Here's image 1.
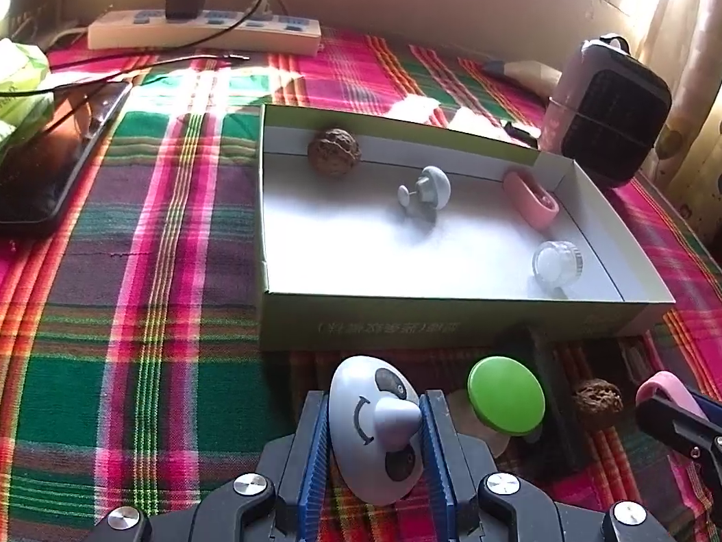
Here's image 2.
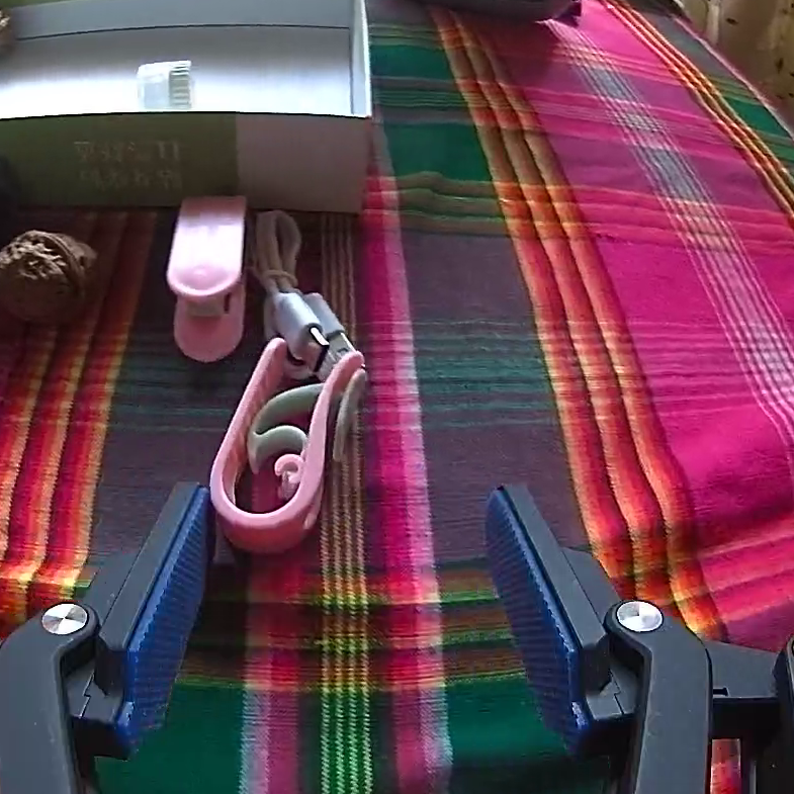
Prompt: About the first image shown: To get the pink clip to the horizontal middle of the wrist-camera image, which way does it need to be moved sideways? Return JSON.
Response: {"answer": "left"}

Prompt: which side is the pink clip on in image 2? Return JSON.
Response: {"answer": "left"}

